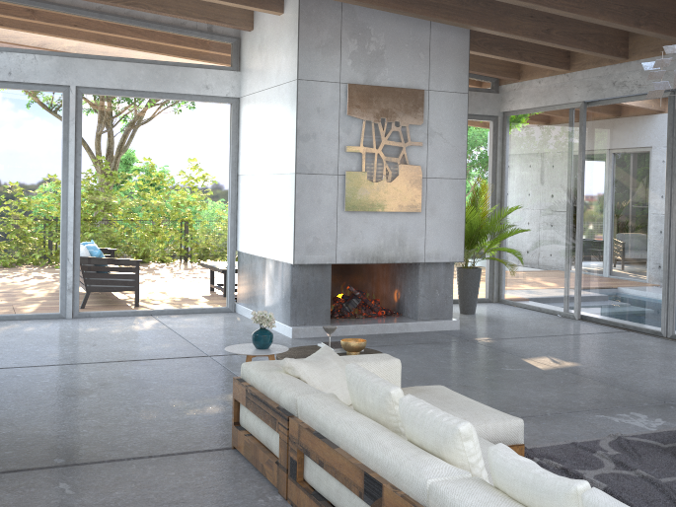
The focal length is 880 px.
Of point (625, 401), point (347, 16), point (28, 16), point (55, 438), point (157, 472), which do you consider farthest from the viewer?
point (28, 16)

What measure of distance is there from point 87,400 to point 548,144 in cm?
723

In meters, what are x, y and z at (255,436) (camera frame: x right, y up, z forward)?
(-0.46, -1.02, 4.95)

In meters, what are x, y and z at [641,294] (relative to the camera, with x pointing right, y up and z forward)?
(3.50, -0.47, 9.93)

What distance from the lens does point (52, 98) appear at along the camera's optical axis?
33.2 feet

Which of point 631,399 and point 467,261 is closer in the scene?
point 631,399

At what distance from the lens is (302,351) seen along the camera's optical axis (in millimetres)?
5967

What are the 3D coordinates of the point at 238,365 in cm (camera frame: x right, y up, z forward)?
(-86, -97, 771)

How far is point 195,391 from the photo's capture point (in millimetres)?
6709

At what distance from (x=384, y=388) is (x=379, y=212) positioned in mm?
5663

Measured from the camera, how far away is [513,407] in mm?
6299

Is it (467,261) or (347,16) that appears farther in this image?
(467,261)

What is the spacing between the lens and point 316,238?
918cm

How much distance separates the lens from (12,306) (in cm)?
1014

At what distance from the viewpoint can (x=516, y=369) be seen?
770 cm

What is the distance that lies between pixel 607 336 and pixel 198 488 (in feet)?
20.5

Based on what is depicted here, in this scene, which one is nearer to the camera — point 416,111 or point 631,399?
point 631,399

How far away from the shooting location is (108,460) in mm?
4995

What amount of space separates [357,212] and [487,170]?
3.70m

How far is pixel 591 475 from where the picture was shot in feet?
15.6

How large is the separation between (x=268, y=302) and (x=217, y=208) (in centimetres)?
167

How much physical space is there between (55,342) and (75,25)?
150 inches

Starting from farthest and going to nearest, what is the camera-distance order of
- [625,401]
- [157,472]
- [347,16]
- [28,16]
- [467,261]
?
[467,261], [28,16], [347,16], [625,401], [157,472]
